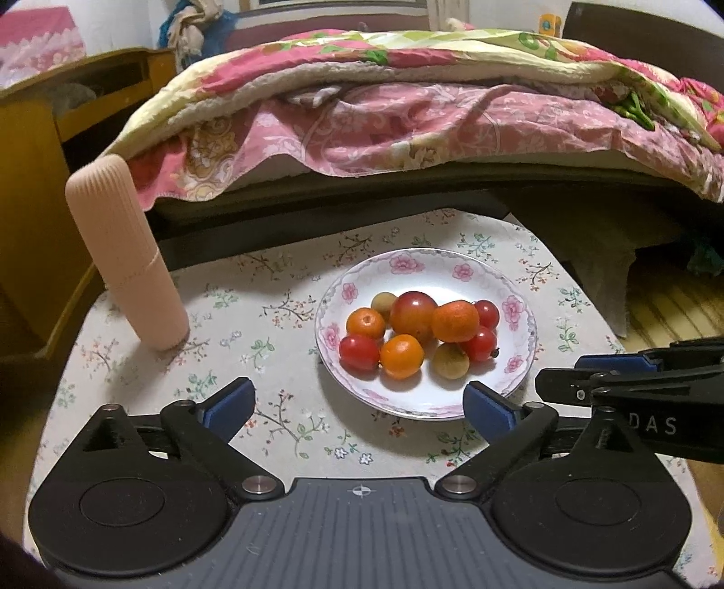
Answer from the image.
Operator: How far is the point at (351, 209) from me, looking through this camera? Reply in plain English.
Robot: The point at (351, 209) lies at roughly 38.0 cm from the camera.
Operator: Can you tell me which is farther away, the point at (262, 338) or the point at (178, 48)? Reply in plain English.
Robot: Of the pair the point at (262, 338) and the point at (178, 48), the one farther out is the point at (178, 48).
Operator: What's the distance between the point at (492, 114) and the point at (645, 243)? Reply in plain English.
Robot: The real-world distance between the point at (492, 114) and the point at (645, 243) is approximately 52.3 cm.
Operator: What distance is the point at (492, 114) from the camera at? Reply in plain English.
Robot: The distance from the camera to the point at (492, 114) is 35.2 cm.
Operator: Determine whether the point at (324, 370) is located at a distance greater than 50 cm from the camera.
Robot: no
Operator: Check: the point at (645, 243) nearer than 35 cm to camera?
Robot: no
